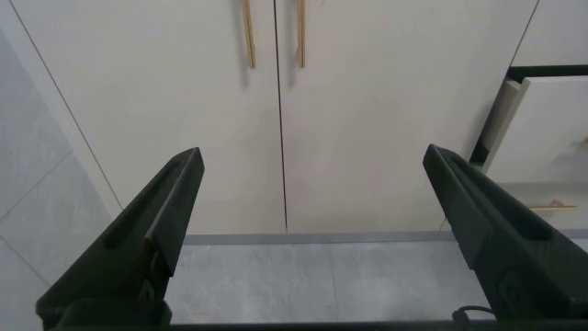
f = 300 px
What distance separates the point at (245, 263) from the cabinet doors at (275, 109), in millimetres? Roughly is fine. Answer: Roughly 487 mm.
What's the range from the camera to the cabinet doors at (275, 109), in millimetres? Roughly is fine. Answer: Roughly 566 mm.
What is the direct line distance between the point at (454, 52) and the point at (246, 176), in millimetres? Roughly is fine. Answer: Roughly 460 mm.
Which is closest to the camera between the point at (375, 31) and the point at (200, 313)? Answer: The point at (375, 31).
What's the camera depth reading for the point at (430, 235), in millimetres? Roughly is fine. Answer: Roughly 869 mm.
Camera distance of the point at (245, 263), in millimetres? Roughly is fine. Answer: Roughly 856 mm.
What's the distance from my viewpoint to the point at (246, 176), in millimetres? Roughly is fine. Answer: Roughly 668 mm.
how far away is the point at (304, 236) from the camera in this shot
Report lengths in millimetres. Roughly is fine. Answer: Roughly 875 mm.
